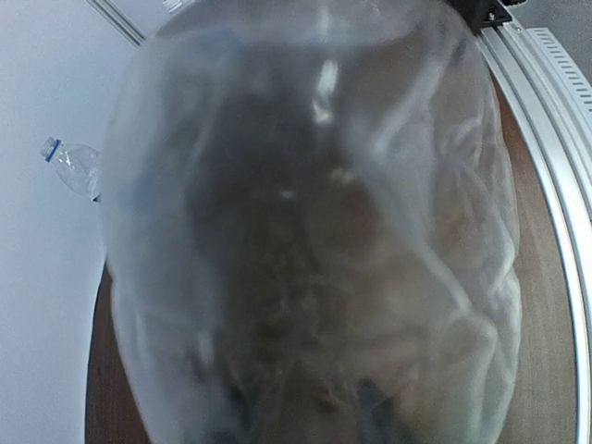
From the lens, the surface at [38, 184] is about 43 centimeters away.
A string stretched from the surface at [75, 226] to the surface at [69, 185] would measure 24 centimeters.
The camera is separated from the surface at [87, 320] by 49 centimeters.
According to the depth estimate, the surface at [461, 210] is 26 centimeters from the camera.
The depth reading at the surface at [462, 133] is 28 centimeters.
